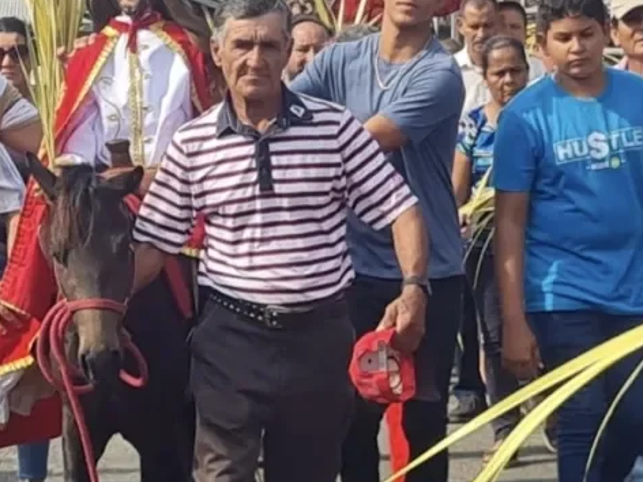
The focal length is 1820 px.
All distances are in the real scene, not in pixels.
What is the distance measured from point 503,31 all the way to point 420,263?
4.26 meters

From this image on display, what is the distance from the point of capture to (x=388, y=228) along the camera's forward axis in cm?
562

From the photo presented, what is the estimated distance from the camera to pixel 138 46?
6.22 meters

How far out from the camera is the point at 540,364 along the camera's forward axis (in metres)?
5.79

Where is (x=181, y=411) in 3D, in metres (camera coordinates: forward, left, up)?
(6.10, 0.47, -0.57)

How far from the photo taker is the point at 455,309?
20.1ft

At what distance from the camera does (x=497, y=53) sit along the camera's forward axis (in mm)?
8279

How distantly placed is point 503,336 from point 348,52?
1.12 m

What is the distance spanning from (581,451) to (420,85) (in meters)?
1.27

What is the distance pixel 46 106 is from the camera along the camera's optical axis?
6.50 metres

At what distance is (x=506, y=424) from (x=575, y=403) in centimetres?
312

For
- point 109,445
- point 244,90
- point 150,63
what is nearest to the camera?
point 244,90

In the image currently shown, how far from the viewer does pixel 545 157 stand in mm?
5763

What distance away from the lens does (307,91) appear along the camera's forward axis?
6223 millimetres

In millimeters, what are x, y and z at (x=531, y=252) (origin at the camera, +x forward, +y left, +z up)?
(5873, -676, -37)

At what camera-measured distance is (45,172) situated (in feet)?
17.7

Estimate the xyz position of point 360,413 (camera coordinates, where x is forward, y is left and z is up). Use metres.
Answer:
(6.41, -0.14, -0.60)

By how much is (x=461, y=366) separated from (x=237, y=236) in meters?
4.76

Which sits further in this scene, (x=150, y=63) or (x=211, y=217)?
(x=150, y=63)

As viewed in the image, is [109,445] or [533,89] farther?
[109,445]

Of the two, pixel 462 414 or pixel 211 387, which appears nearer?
pixel 211 387

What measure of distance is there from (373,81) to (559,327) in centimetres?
102

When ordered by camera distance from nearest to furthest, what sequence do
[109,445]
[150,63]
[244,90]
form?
1. [244,90]
2. [150,63]
3. [109,445]
